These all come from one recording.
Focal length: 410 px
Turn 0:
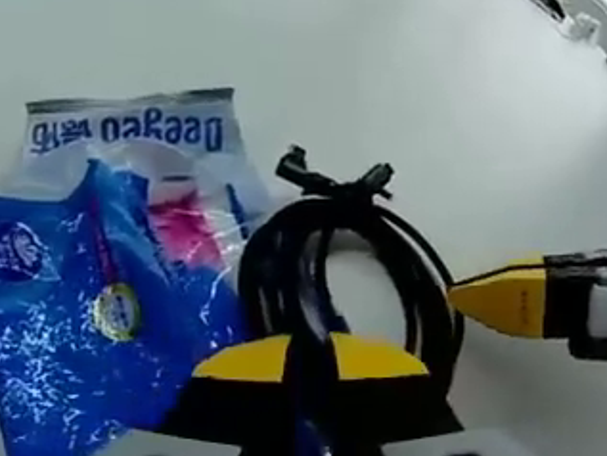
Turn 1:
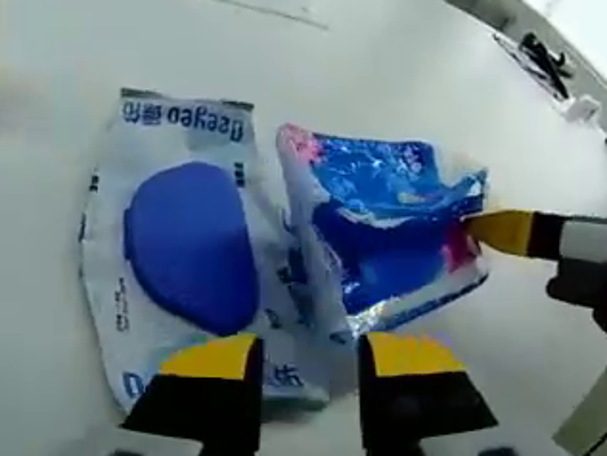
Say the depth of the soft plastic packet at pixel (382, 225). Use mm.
The camera is 180 millimeters from the soft plastic packet at pixel (382, 225).
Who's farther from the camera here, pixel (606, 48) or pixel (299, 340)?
That's pixel (606, 48).
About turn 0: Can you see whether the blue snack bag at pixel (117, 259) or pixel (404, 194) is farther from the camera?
It would be pixel (404, 194).
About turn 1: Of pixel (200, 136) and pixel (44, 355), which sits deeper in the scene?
Farther: pixel (200, 136)
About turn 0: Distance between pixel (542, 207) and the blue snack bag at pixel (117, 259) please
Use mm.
About 312 millimeters.
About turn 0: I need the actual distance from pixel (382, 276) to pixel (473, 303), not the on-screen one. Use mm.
~48 millimeters
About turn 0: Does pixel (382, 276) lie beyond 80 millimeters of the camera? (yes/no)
yes
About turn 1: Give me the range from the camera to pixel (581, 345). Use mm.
The depth is 351 millimeters.
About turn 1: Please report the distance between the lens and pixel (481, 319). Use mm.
Around 311 millimeters.
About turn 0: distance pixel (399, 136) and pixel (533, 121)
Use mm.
They're about 231 millimeters apart.
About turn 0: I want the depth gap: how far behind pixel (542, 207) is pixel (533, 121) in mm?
By about 90 millimeters.
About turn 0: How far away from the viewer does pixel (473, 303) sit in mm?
Looks like 164 millimeters.
